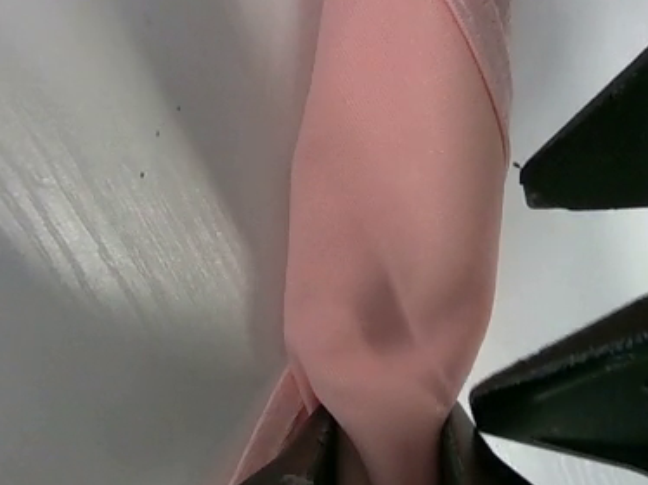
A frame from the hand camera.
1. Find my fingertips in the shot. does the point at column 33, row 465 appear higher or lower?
In the shot, the point at column 33, row 465 appears lower than the fingertips.
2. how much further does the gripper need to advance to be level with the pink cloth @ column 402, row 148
2 centimeters or so.
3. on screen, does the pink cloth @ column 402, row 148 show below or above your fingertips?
In the 2D image, the pink cloth @ column 402, row 148 is above the fingertips.
